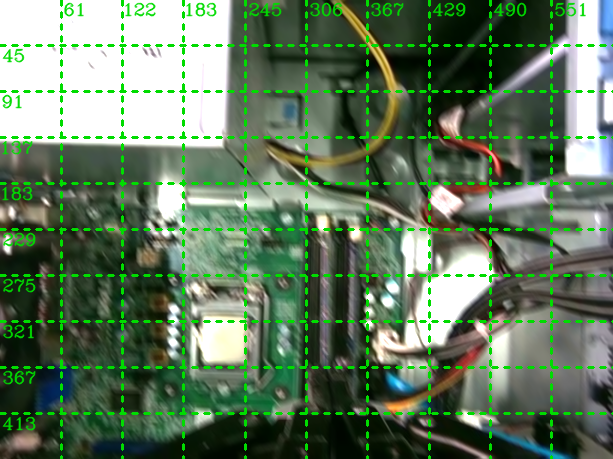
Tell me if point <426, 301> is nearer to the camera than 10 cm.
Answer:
nope
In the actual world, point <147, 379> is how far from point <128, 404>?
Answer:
about 2.2 cm
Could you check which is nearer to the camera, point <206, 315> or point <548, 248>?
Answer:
point <548, 248>
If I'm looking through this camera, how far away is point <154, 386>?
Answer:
about 25.6 cm
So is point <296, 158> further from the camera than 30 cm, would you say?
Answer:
nope
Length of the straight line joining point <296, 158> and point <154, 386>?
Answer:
about 18.0 cm
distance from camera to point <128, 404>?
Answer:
about 25.5 cm
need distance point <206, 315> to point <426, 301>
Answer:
about 15.4 cm
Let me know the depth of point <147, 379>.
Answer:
about 25.5 cm
